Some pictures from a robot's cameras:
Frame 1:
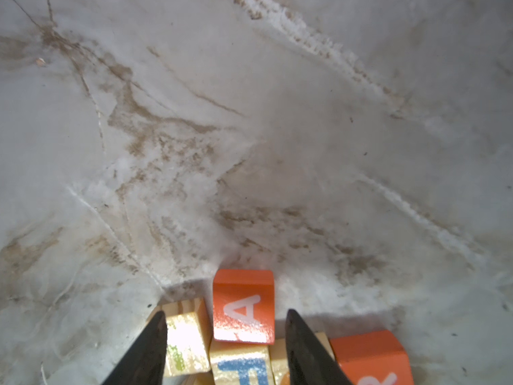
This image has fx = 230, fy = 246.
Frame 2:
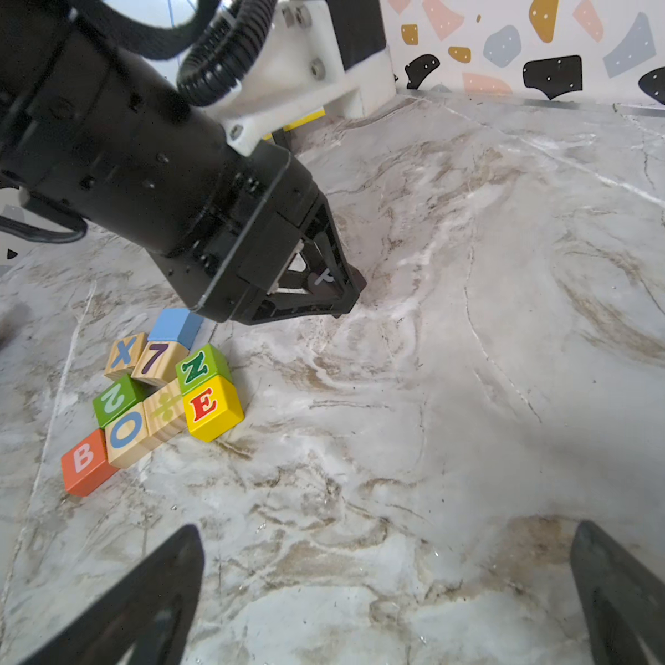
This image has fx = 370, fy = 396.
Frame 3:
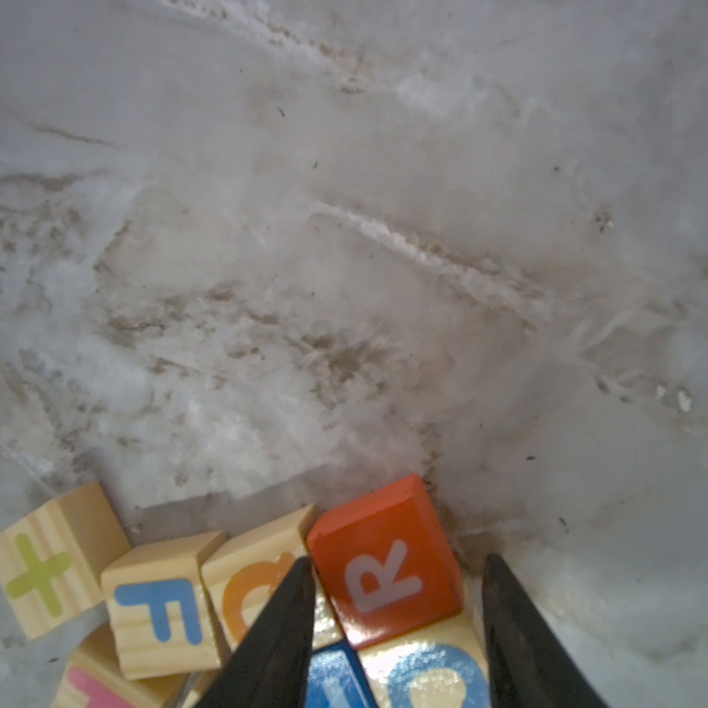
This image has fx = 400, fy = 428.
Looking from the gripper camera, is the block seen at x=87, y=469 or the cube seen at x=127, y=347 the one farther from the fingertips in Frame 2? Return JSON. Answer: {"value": "cube"}
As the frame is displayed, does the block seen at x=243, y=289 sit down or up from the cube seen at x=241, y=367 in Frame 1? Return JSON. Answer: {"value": "up"}
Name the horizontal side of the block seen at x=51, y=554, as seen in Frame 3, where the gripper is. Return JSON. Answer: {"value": "right"}
